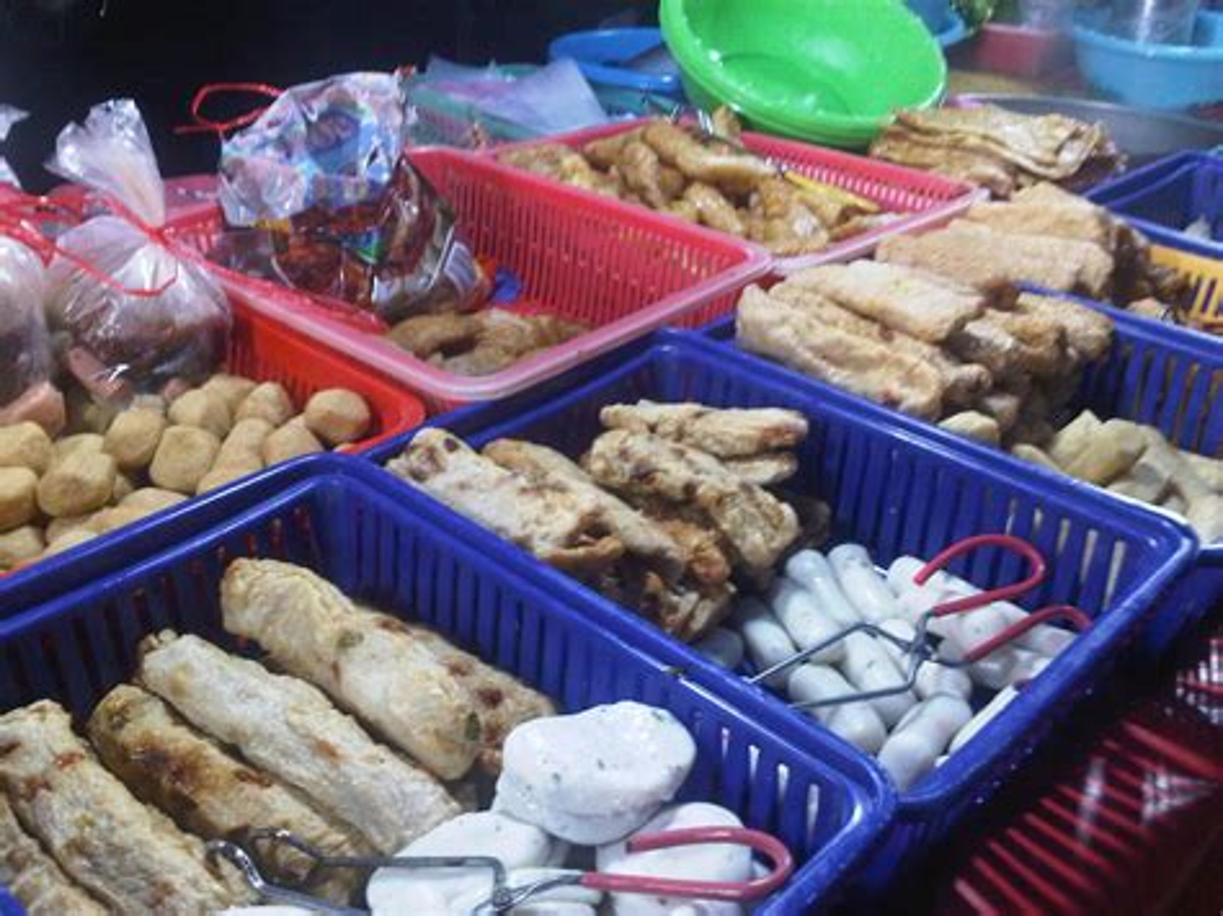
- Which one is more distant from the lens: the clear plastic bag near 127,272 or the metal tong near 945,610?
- the clear plastic bag
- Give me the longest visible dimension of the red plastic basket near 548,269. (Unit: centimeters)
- 36.0 centimeters
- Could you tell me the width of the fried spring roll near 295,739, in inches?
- 1.4 inches
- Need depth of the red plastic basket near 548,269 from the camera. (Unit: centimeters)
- 116.1 centimeters
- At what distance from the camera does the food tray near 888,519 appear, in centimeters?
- 88.7 centimeters
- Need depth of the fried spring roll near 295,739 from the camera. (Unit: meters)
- 0.689 meters
